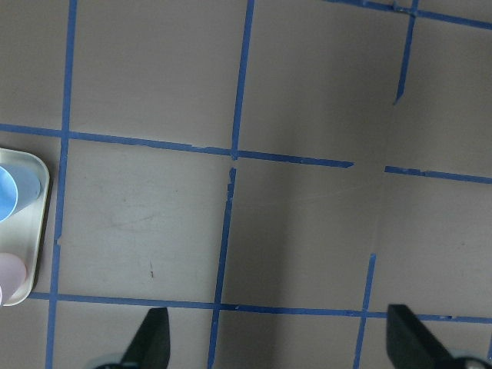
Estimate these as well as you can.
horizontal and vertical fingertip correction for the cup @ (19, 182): Left 290 mm, then up 31 mm.
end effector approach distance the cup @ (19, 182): 271 mm.
